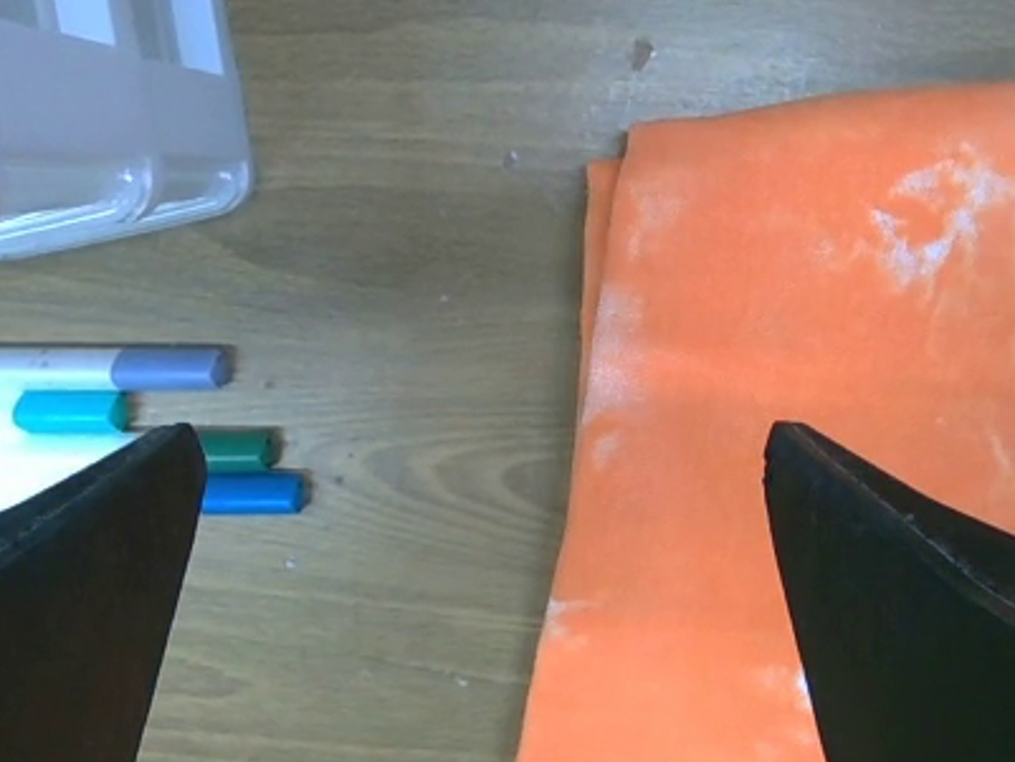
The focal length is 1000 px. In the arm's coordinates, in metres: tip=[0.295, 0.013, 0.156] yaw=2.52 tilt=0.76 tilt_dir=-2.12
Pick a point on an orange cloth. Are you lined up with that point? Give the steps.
Orange cloth: at (1008, 287)
Where the gripper would land if lowered straight down: (529, 330)
Error right in the image ≈ 0.122 m
Error up in the image ≈ 0.016 m
Image right, in the arm's axes = (cos(yaw), sin(yaw)) = (cos(2.52), sin(2.52)) = (-0.813, 0.582)
Image up, in the arm's axes = (-sin(yaw), cos(yaw)) = (-0.582, -0.813)
Move = error right × image right + error up × image up = 0.122 × (-0.813, 0.582) + 0.016 × (-0.582, -0.813) = (-0.108, 0.058) m
New position = tip + move = (0.295, 0.013) + (-0.108, 0.058) = (0.187, 0.071) m
Distance to move = √((-0.108)² + 0.058²) = 0.123 m
Lined up (within 0.02 m)? 0.123 ≥ 0.02, so no
